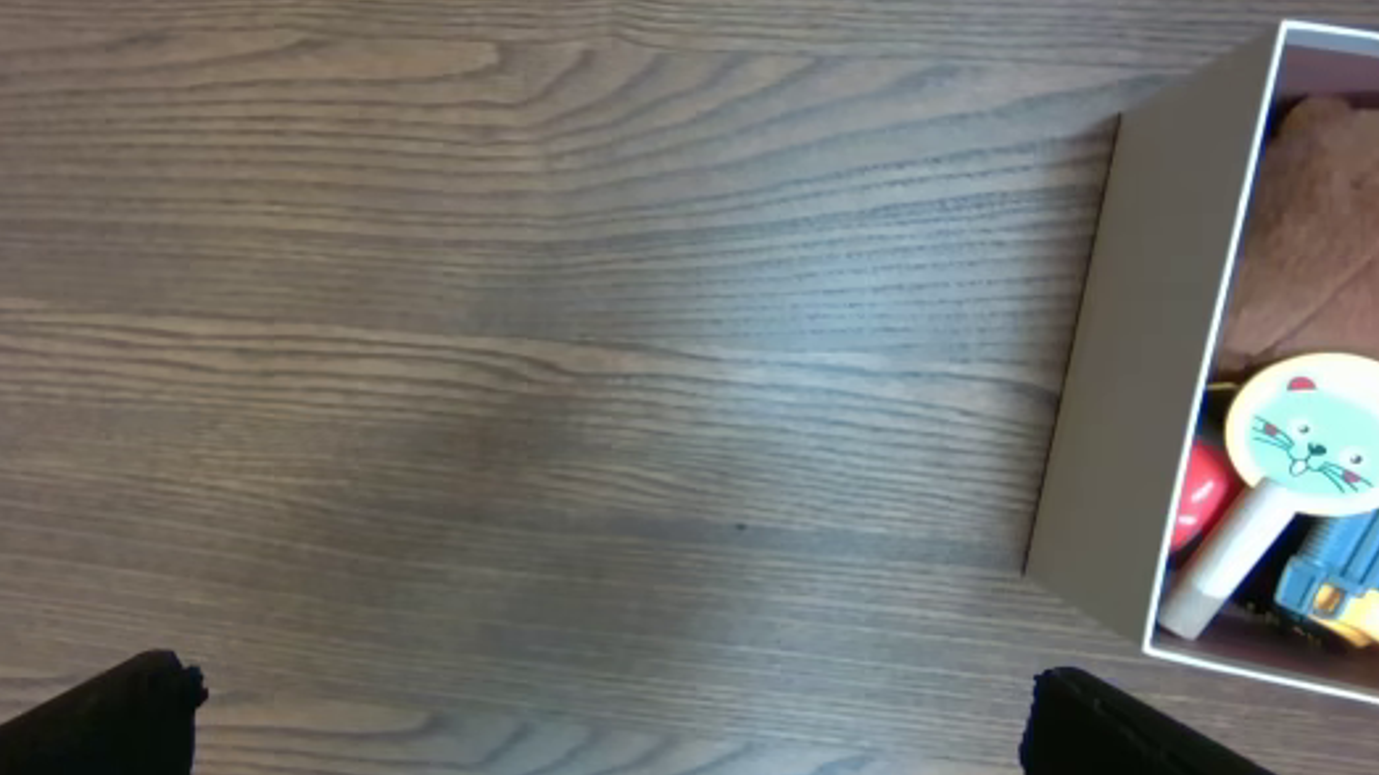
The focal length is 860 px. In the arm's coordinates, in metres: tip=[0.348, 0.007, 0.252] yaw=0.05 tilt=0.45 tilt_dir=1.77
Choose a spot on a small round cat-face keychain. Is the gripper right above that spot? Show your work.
Small round cat-face keychain: at (1330, 417)
Spot straight below the gripper: (655, 470)
Error right in the picture ≈ 0.207 m
Error up in the picture ≈ 0.028 m
Picture right, in the arm's axes = (cos(yaw), sin(yaw)) = (cos(0.05), sin(0.05)) = (0.999, 0.050)
Picture up, in the arm's axes = (-sin(yaw), cos(yaw)) = (-0.050, 0.999)
Move = error right · picture right + error up · picture up = 0.207 · (0.999, 0.050) + 0.028 · (-0.050, 0.999) = (0.205, 0.038) m
New position = tip + move = (0.348, 0.007) + (0.205, 0.038) = (0.553, 0.045) m
Length of the move = √(0.205² + 0.038²) = 0.208 m
Lined up (within 0.02 m)? 0.208 ≥ 0.02, so no
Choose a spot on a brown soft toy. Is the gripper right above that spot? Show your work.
Brown soft toy: at (1346, 249)
Spot straight below the gripper: (655, 470)
Error right in the picture ≈ 0.207 m
Error up in the picture ≈ 0.079 m
Picture right, in the arm's axes = (cos(yaw), sin(yaw)) = (cos(0.05), sin(0.05)) = (0.999, 0.050)
Picture up, in the arm's axes = (-sin(yaw), cos(yaw)) = (-0.050, 0.999)
Move = error right · picture right + error up · picture up = 0.207 · (0.999, 0.050) + 0.079 · (-0.050, 0.999) = (0.203, 0.089) m
New position = tip + move = (0.348, 0.007) + (0.203, 0.089) = (0.551, 0.096) m
Length of the move = √(0.203² + 0.089²) = 0.222 m
Lined up (within 0.02 m)? 0.222 ≥ 0.02, so no
